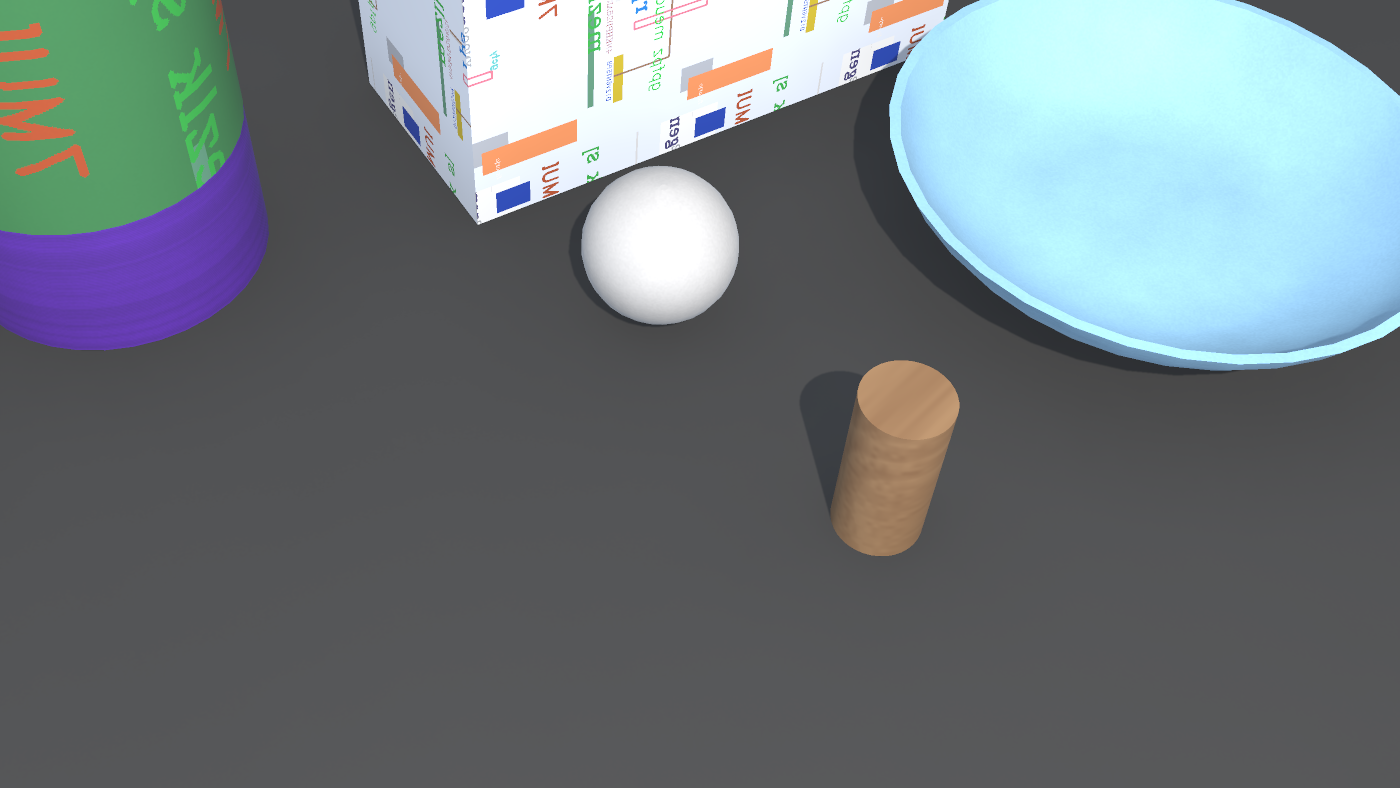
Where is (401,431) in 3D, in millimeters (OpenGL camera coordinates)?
(-72, -9, -363)

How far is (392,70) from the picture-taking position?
16.49 inches

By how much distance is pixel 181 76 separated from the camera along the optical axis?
333mm

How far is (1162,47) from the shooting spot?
0.45 meters

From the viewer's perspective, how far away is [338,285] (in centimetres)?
39.2

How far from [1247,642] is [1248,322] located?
9.6 cm

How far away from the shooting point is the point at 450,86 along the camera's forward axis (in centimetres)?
38.3

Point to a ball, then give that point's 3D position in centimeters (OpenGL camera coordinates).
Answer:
[660,245], at (-0.9, 3.6, -36.1)

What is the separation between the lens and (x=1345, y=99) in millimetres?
430

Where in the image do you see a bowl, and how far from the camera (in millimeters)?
(1160,176), 434 millimeters

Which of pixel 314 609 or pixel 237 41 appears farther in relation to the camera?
pixel 237 41

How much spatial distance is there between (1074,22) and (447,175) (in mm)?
191

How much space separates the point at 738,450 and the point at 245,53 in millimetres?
202

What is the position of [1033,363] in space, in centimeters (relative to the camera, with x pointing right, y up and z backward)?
(8.6, 0.8, -39.0)

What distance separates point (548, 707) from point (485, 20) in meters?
0.16

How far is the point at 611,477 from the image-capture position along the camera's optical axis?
35.9cm

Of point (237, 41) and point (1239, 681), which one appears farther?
point (237, 41)

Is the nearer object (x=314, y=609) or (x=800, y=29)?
(x=314, y=609)

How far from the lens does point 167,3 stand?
1.047 feet
